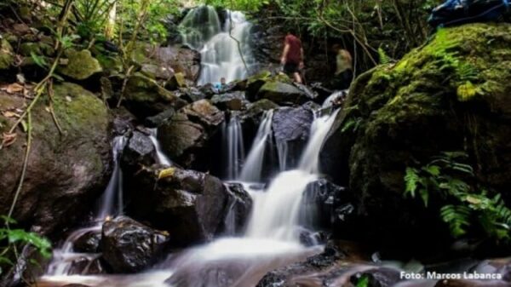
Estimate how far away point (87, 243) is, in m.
4.89
